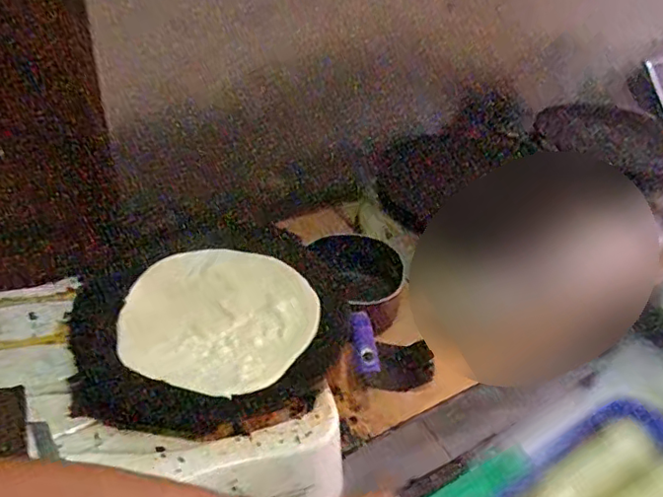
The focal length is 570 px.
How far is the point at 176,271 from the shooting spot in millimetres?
734

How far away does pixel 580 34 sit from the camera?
1.287 metres

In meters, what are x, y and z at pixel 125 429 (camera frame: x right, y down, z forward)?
(-0.225, 0.198, 0.623)

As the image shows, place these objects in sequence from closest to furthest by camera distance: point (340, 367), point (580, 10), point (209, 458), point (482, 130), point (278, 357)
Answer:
point (209, 458) < point (278, 357) < point (340, 367) < point (482, 130) < point (580, 10)

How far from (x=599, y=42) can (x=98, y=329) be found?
122.6 centimetres

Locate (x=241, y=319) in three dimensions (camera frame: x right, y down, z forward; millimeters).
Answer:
(-112, 89, 705)

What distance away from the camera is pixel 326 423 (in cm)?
63.3

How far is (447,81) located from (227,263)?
1.557 feet

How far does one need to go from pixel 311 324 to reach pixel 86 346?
0.266m

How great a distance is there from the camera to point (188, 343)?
67.4 cm

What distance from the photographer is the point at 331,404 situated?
2.161ft

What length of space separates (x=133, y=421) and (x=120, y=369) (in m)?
0.063

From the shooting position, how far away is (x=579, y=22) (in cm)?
126.2

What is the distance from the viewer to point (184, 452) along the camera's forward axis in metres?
0.605

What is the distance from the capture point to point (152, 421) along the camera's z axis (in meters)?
0.625

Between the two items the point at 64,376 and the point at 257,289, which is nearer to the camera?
the point at 64,376

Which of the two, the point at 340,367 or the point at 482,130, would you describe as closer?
the point at 340,367

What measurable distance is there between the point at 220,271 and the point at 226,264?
0.014m

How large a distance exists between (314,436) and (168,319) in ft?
0.746

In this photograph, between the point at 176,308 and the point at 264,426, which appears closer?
the point at 264,426

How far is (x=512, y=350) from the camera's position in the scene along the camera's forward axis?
1.126 meters

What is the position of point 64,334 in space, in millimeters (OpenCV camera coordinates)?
(-325, 106, 695)

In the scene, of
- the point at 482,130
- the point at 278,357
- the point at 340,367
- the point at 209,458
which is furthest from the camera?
the point at 482,130
